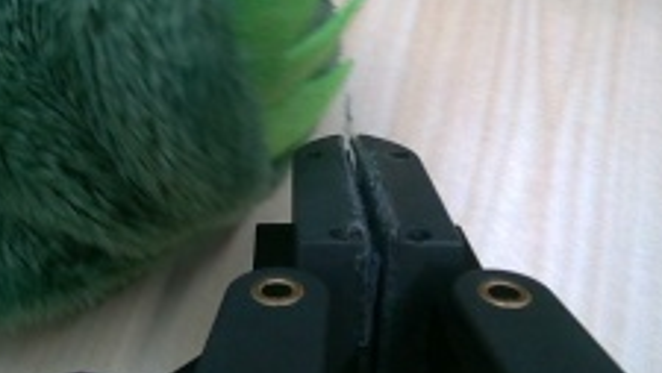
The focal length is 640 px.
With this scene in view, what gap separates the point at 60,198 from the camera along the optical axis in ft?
0.296

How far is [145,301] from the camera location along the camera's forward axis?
5.00 inches

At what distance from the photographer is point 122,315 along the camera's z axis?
0.125 m

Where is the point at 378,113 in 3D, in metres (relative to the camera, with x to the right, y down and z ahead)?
(0.011, -0.018, 0.154)

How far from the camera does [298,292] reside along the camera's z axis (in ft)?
0.237

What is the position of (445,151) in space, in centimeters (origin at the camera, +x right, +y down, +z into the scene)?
(2.7, -0.9, 15.3)

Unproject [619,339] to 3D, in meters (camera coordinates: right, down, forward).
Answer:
(0.060, 0.032, 0.139)

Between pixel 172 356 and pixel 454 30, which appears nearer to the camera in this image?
pixel 172 356

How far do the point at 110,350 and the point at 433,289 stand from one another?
0.072 meters

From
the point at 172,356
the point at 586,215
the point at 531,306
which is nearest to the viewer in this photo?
the point at 531,306

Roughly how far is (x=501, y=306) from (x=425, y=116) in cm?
9.0

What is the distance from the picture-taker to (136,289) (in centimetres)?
12.8

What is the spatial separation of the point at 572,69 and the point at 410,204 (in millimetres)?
104

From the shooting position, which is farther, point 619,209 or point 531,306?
point 619,209

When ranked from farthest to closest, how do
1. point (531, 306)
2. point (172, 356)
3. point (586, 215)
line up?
point (586, 215)
point (172, 356)
point (531, 306)

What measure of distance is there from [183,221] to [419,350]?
0.040m

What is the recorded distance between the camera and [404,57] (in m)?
0.163

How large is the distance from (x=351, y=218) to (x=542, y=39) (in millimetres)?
113

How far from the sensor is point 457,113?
0.158m

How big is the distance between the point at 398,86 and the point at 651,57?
2.85 inches

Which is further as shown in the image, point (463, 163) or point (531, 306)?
point (463, 163)

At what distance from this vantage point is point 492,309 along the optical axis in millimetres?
71

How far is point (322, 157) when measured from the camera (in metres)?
0.096
